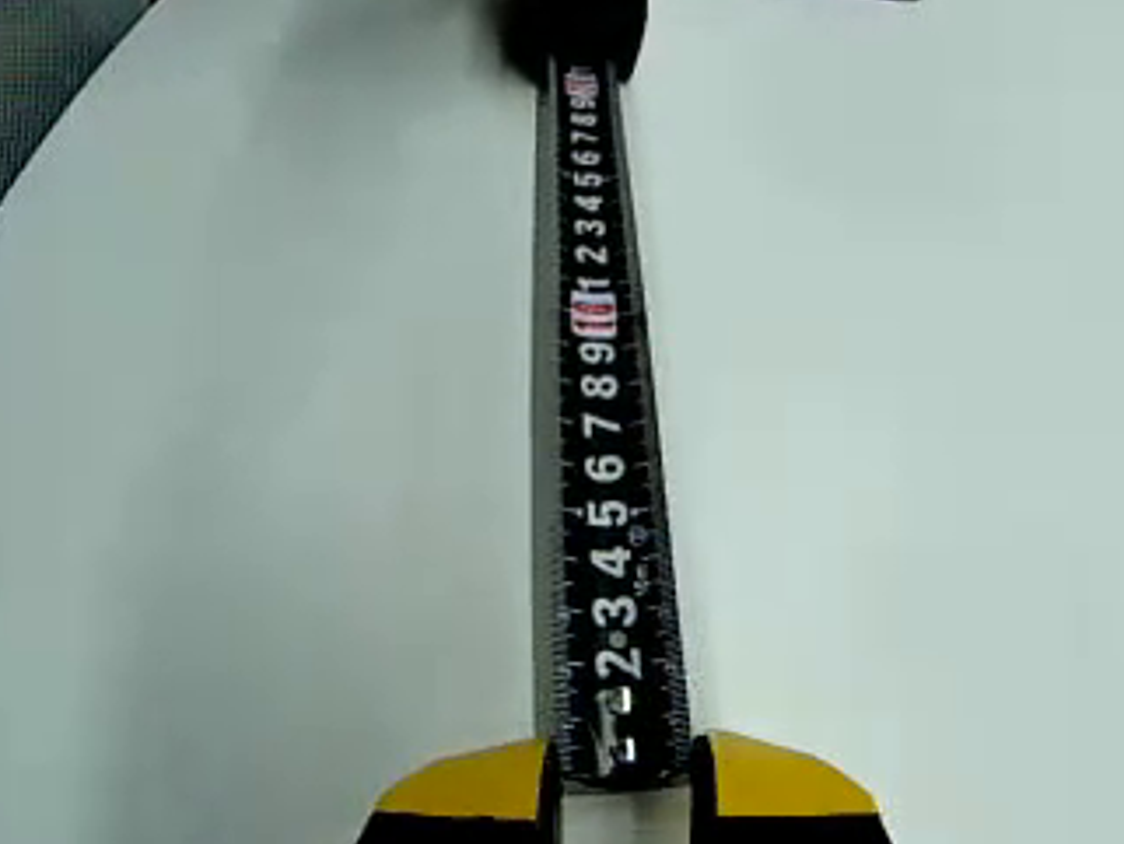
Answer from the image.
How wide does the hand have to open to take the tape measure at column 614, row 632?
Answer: 2.4 centimeters.
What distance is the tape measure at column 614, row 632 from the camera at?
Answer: 13.3 centimeters.
